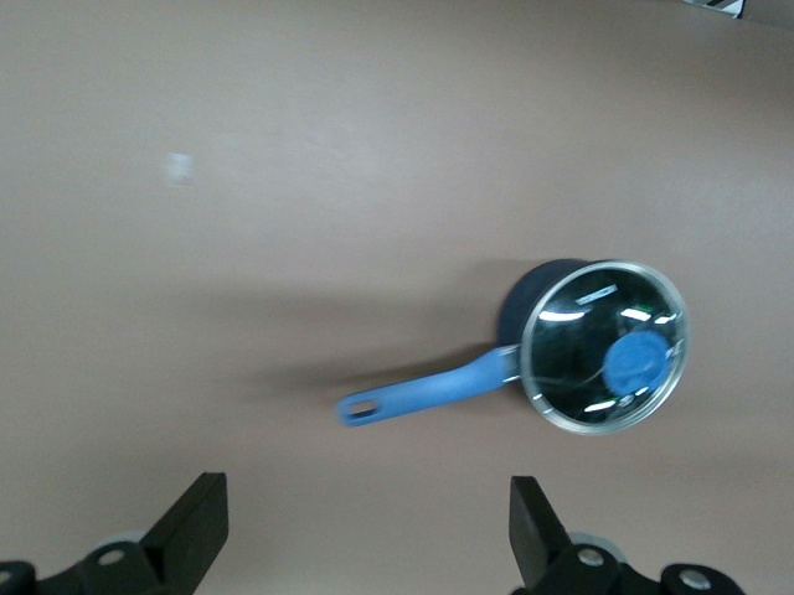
Based on this wrist cam shot, is the lid left of where the TCP is now? Yes or no?
=> No
How far must the jaws travel forward to reach the level of the lid? Reply in plain English.
=> The gripper's remaining advance to be level with the lid is 289mm.
